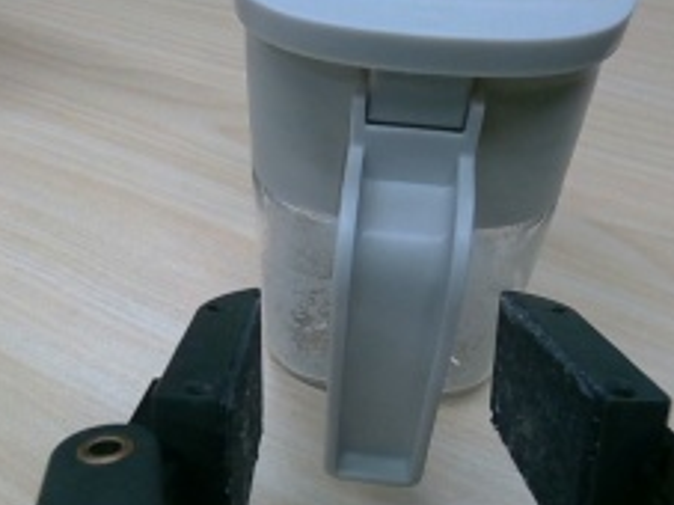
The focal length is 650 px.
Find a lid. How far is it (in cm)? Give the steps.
Location: (443, 10)
Endpoints: (239, 10), (630, 10)
Size in the image = 630 - 239 = 391 px
True size ≈ 6.4 cm
Depth = focal length * true size / size in the image = 650 * 6.4 / 391 = 10.6 cm
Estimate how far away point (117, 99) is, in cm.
29.8
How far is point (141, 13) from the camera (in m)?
0.358
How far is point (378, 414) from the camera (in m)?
0.132
